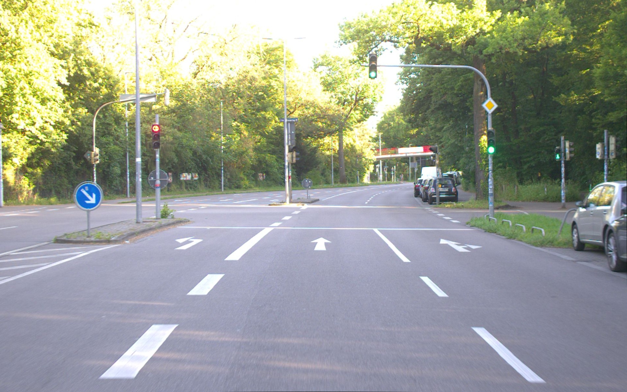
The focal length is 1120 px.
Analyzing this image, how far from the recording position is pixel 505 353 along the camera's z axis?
991 cm

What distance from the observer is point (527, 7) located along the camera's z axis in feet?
188

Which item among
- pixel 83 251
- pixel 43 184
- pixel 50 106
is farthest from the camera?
pixel 43 184

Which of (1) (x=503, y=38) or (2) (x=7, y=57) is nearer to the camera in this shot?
(1) (x=503, y=38)

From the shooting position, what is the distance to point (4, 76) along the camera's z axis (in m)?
52.0

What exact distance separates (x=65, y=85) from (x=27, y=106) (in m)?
2.11

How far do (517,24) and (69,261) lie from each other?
34873 mm

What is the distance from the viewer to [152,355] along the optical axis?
963 centimetres

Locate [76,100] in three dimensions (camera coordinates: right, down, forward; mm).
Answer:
(-13711, -5273, 65199)

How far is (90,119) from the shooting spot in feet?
213

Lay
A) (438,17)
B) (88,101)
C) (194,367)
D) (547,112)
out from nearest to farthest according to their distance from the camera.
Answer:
(194,367) < (438,17) < (88,101) < (547,112)

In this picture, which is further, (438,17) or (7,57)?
(7,57)

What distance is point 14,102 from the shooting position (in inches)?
2257

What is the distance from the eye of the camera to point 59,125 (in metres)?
59.8

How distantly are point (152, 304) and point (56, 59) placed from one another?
1680 inches

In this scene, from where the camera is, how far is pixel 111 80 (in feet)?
214

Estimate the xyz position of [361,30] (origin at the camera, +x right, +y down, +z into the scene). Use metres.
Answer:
(2.56, -8.27, 57.84)

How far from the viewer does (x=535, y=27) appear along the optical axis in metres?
50.0

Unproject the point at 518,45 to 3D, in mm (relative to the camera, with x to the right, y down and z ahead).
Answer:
(9127, -6409, 49301)

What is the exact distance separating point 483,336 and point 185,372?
11.2 feet

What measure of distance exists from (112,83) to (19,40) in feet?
40.8

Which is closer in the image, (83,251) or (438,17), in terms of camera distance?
(83,251)

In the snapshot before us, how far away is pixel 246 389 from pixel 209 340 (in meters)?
2.58
